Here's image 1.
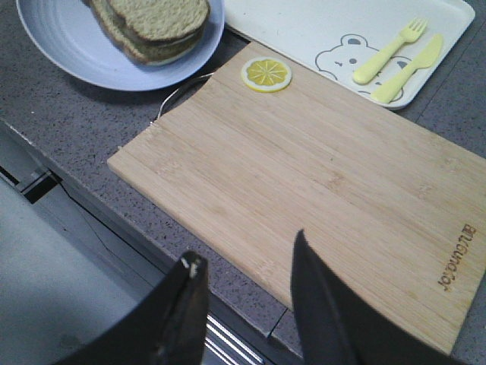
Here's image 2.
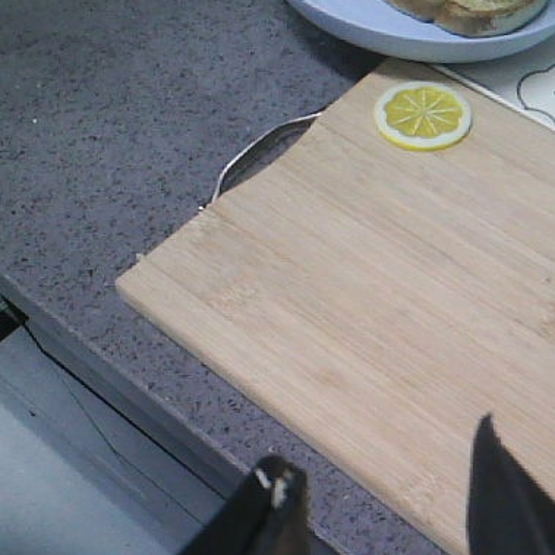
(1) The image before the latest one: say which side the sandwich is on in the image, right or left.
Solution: Left
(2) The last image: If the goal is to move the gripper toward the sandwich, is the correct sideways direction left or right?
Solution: Right
